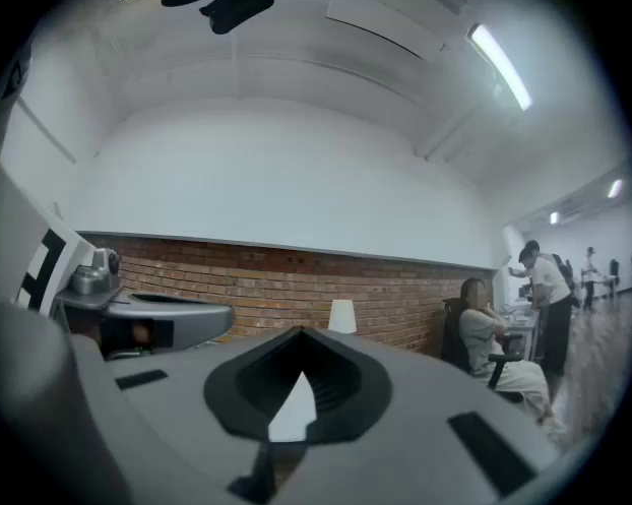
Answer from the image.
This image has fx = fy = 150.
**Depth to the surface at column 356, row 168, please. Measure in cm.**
114.5 centimeters

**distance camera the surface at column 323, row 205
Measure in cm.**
97.5 centimeters

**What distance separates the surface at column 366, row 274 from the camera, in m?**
1.075 meters

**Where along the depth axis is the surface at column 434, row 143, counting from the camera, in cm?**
129.9 centimeters

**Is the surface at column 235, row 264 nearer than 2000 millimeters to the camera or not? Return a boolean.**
true

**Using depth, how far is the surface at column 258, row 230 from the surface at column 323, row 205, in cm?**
43.9 centimeters

